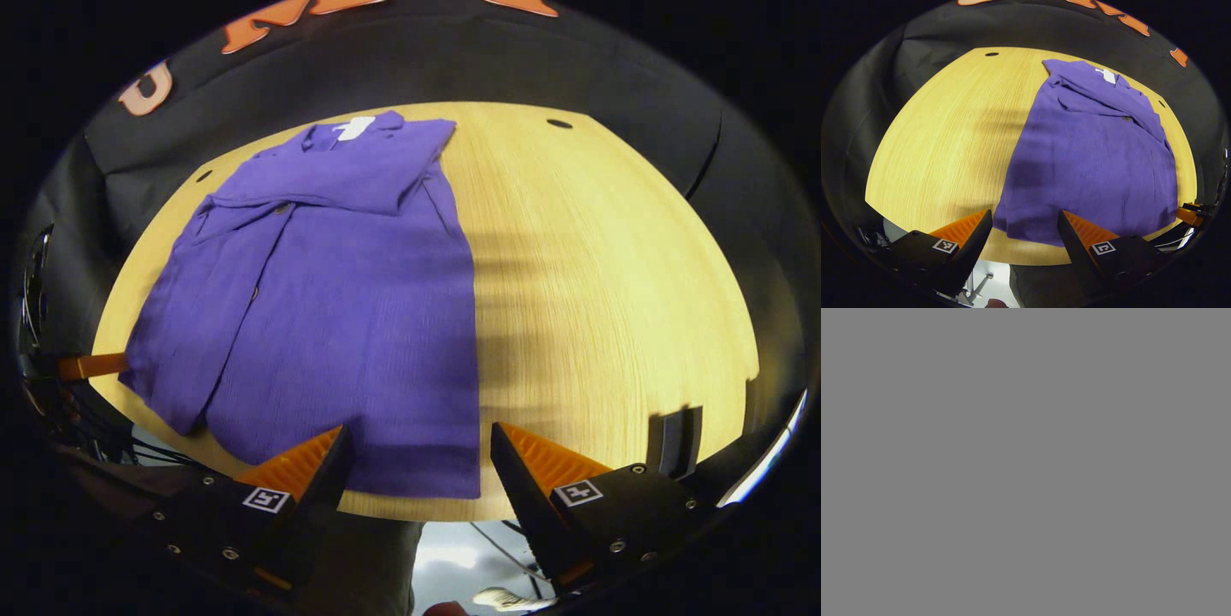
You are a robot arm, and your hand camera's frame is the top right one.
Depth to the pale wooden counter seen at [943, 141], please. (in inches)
roughly 7.8 in
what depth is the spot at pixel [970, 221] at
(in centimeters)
roughly 10.6 cm
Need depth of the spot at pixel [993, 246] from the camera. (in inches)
roughly 5.4 in
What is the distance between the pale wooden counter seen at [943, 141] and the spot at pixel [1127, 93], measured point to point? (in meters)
roughly 0.570 m
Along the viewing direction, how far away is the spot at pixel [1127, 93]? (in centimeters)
roughly 34.4 cm
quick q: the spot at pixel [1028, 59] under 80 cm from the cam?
yes
